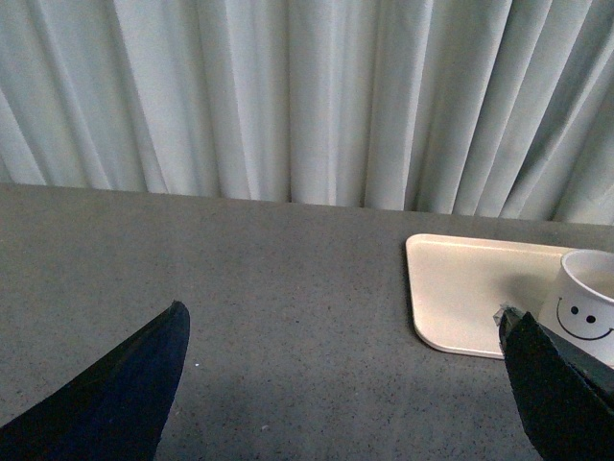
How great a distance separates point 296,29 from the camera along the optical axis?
1.767 feet

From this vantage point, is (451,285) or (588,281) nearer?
(588,281)

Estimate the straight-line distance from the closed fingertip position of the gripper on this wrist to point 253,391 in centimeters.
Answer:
29.1

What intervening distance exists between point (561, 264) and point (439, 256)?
18.1 cm

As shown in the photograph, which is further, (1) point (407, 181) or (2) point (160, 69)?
(1) point (407, 181)

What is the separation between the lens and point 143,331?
8.5 centimetres

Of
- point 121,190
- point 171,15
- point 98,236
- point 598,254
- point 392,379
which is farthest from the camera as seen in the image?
point 121,190

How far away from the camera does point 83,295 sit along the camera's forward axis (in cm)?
47.7

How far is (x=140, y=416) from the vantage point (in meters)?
0.08

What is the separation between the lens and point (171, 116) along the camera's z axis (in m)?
0.64

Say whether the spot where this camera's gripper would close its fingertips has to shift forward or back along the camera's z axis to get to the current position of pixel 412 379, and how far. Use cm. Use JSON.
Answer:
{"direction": "forward", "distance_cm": 27.0}

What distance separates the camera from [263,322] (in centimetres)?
43.9

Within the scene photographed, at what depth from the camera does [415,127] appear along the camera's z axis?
61.8 cm

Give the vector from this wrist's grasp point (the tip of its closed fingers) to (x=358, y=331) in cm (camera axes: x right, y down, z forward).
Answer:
(4.9, 8.5, 32.5)

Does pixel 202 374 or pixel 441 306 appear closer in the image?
pixel 202 374

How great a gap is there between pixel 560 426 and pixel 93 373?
0.307 ft

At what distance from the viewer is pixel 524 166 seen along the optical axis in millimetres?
626

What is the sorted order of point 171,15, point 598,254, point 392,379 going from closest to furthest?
point 392,379 → point 598,254 → point 171,15

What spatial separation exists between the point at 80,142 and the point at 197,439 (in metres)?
0.58

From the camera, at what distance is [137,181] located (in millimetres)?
739

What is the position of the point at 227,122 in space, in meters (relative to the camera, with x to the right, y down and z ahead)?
(-0.128, -0.185, 0.624)

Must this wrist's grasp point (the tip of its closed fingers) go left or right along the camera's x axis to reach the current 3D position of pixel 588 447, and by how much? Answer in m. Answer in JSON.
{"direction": "right", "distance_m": 0.044}

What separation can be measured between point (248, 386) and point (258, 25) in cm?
49.1

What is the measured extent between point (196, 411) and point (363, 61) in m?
0.52

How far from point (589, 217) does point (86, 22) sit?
876 millimetres

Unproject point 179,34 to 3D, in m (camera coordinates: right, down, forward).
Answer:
(-0.191, -0.304, 0.573)

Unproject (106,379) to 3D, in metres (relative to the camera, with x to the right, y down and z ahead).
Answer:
(-0.037, 0.027, 0.070)
